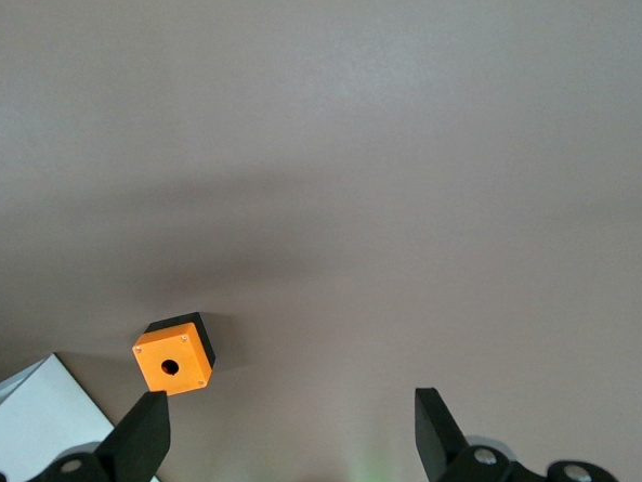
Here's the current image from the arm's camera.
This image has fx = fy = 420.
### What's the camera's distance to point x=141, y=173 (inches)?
20.1 in

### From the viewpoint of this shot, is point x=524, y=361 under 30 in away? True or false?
True

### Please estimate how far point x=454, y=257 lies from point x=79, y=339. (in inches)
20.6 in

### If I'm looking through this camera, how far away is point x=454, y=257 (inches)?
22.0 in

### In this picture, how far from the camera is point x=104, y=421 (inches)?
23.4 in

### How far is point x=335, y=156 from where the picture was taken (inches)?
20.3 in

